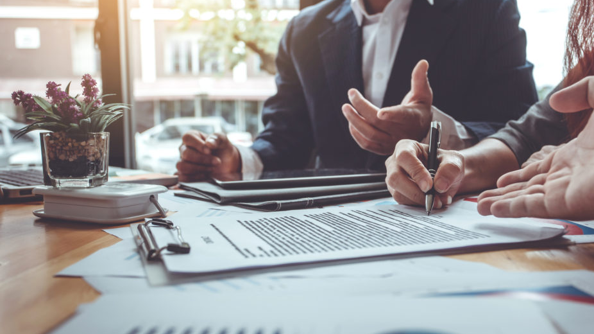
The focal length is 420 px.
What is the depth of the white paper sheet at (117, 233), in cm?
63.8
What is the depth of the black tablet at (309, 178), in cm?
93.1
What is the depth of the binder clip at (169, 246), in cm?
51.4
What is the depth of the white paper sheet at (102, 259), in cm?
47.5
